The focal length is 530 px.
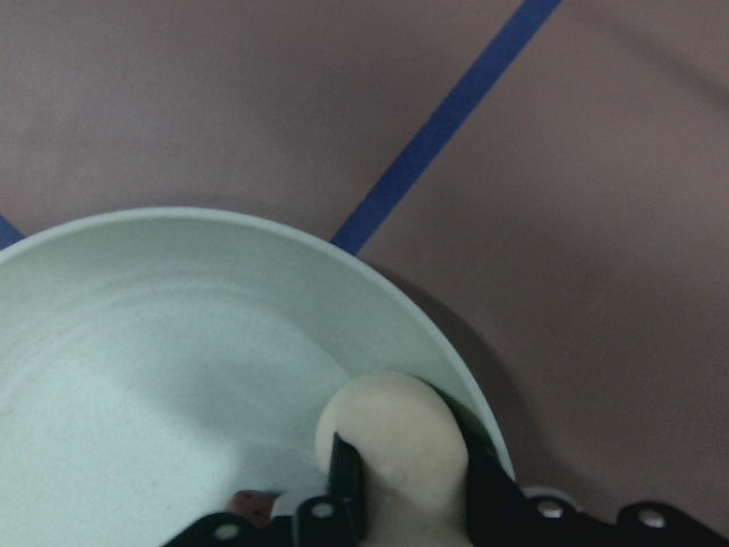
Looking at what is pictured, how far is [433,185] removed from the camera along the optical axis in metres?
0.174

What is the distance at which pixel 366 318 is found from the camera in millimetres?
161

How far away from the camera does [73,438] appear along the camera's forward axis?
0.175 metres

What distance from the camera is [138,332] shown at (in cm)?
17.3

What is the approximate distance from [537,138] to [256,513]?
14.3 cm

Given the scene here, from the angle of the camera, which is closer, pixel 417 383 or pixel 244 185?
pixel 417 383

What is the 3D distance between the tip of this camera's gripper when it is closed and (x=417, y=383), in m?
0.027

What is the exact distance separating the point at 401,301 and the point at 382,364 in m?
0.023

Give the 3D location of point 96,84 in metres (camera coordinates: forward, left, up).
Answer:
(0.185, 0.096, 0.066)

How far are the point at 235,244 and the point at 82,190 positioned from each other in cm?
6.7

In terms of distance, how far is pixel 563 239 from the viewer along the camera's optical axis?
170 mm

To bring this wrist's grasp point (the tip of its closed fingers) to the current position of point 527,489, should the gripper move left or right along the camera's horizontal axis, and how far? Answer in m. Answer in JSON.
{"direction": "right", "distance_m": 0.037}

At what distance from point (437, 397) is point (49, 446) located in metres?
0.130

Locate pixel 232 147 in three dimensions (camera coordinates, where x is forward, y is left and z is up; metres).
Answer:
(0.180, 0.047, 0.043)

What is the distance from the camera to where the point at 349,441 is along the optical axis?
0.141 m

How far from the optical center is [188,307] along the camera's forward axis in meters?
0.171

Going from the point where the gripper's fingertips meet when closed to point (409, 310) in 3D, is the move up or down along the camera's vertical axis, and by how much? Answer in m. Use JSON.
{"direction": "up", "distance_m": 0.047}

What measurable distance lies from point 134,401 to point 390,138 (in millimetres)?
122

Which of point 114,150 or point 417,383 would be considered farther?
point 114,150

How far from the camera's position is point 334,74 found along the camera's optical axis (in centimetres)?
17.8

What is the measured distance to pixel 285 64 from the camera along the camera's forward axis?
0.180 m

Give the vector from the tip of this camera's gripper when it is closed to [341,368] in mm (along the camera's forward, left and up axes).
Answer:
(9, 21, 28)

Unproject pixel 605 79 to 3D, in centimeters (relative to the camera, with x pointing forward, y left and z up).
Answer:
(17.2, -7.7, 6.3)

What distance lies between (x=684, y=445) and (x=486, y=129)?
11.8 cm
